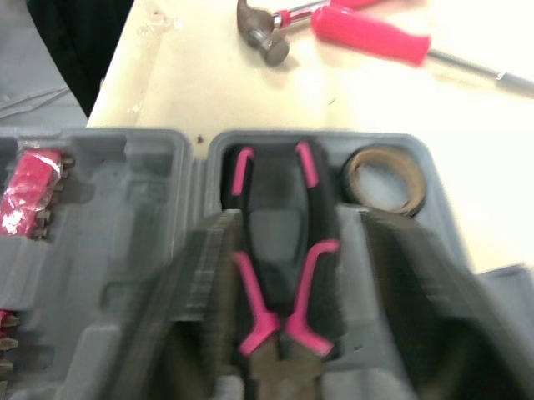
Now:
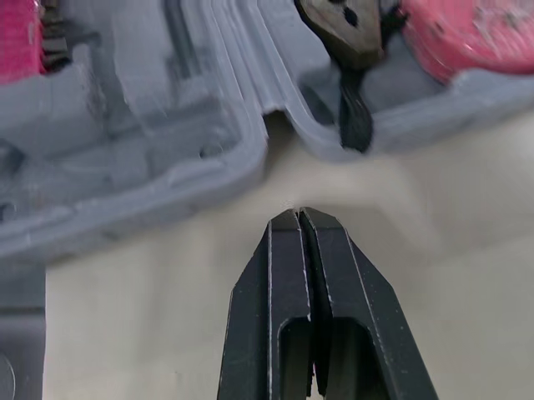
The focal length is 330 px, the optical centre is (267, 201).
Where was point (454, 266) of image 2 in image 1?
out of view
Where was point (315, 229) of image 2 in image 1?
on the gripper
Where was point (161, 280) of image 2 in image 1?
out of view
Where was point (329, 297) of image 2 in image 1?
on the gripper
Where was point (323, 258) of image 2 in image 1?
on the gripper
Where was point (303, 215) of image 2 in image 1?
on the gripper
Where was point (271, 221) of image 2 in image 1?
on the gripper
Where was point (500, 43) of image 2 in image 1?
out of view
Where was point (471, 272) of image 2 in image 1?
out of view
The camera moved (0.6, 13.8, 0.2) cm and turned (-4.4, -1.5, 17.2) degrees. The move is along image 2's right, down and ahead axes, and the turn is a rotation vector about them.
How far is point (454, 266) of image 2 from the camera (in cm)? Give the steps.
In image 1: out of view, so can't triangulate
Depth by eye ≈ 9.8 cm
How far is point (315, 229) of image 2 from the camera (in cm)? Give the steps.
In image 1: it moves with the camera, so can't triangulate
Depth by eye ≈ 7.7 cm
